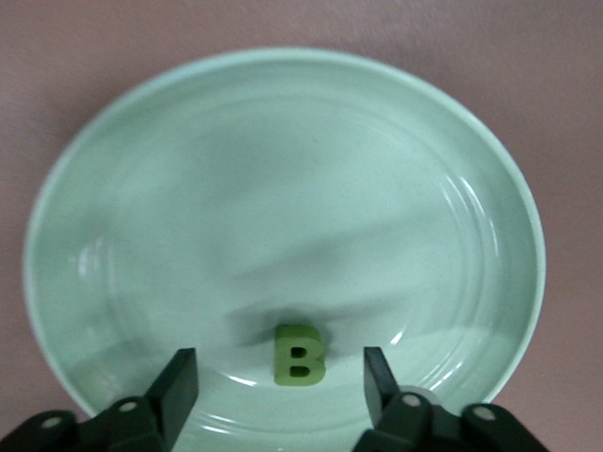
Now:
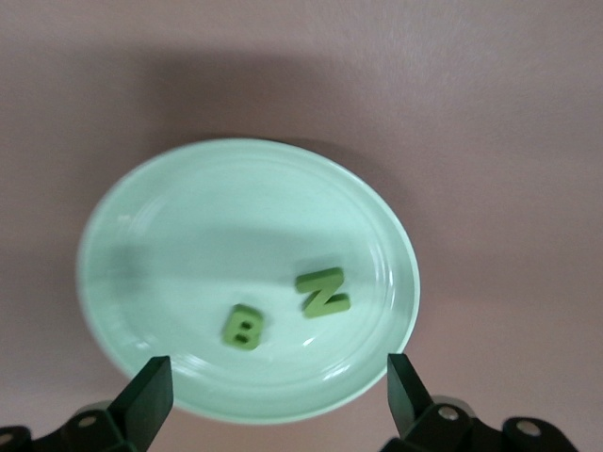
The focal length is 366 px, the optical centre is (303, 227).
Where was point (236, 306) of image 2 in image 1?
[276, 329]
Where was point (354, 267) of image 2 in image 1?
[423, 217]
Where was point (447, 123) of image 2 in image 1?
out of view
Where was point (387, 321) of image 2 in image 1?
[501, 279]
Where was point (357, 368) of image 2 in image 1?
[477, 362]
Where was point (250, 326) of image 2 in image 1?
[304, 350]
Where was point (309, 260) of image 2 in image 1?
[352, 229]
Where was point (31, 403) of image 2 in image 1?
out of view
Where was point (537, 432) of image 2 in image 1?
on the gripper
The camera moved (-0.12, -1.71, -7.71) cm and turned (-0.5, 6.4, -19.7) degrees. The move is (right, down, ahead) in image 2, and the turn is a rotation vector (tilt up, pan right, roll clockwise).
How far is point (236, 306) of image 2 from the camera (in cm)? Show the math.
In image 1: (276, 329)
Lens distortion: small
With the camera's turn undone = (276, 329) rotated by (0.5, -6.4, 19.7) degrees = (202, 305)
Disparity in x = 202 - 236 = -34 px
Pixels from centre = 202 - 303 = -101 px
Depth = (focal length × move right - pixels from centre × move ahead) / disparity = (366 × (-0.12) - (-101) × (-7.71)) / (-34) = (-43.92 - 778.71) / (-34) = -822.63 / (-34) = 24.2 cm
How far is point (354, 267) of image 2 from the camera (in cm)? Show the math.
In image 1: (423, 217)
Lens distortion: small
With the camera's turn undone = (423, 217) rotated by (0.5, -6.4, 19.7) degrees = (377, 247)
Disparity in x = 377 - 354 = 23 px
Pixels from centre = 377 - 303 = 74 px
Depth = (focal length × move right - pixels from centre × move ahead) / disparity = (366 × (-0.12) - 74 × (-7.71)) / 23 = (-43.92 - (-570.54)) / 23 = 526.62 / 23 = 22.9 cm
